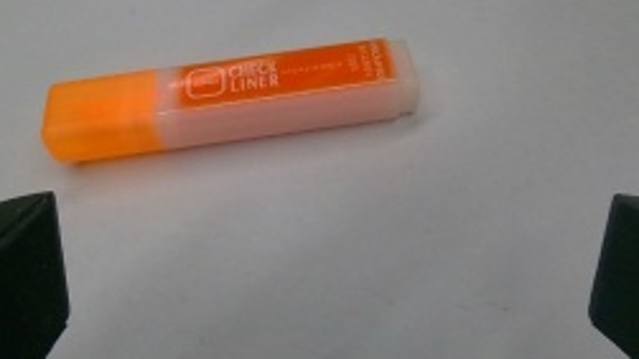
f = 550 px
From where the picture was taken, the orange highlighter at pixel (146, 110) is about 17.0 cm away.
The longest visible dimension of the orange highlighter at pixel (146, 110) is 11.5 cm.
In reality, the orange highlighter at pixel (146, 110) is 2.4 cm wide.
